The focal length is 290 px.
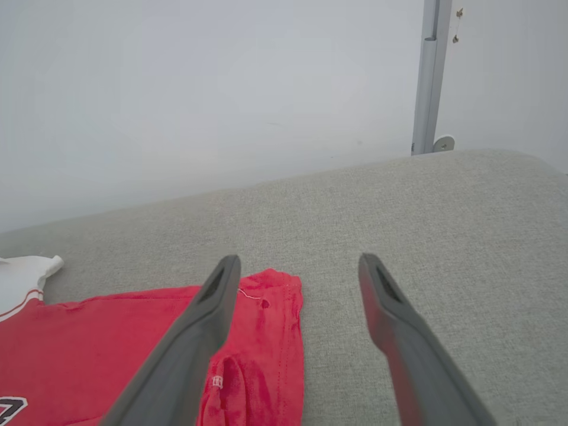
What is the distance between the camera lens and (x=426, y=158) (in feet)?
1.262

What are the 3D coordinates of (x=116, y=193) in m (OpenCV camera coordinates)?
(-0.346, -0.039, 0.608)

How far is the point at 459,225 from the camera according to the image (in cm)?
28.2

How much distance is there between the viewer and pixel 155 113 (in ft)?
1.662

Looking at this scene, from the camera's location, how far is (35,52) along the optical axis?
43.0 centimetres

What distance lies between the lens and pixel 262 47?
44.6cm

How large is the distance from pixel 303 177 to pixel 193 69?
10.11 inches

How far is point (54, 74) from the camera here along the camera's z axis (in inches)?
17.86

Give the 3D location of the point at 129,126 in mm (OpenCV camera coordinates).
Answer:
(-273, -153, 518)

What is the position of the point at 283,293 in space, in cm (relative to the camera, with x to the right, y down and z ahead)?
(0.0, 6.9, 24.9)

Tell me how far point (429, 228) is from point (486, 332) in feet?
0.351

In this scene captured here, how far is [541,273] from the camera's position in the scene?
0.753ft

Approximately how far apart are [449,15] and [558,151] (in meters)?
0.418

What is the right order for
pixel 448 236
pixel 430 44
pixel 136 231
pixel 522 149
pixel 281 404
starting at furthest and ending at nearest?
pixel 522 149
pixel 430 44
pixel 136 231
pixel 448 236
pixel 281 404

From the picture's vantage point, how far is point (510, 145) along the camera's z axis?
591mm

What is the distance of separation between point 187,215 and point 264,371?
231mm

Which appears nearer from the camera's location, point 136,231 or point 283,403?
point 283,403

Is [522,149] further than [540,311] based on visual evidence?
Yes

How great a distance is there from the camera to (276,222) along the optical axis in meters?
0.333

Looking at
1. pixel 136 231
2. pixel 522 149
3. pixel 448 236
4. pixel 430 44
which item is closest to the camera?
pixel 448 236

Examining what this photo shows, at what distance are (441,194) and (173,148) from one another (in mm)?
460

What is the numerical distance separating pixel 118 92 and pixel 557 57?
763mm

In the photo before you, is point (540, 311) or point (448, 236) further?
point (448, 236)
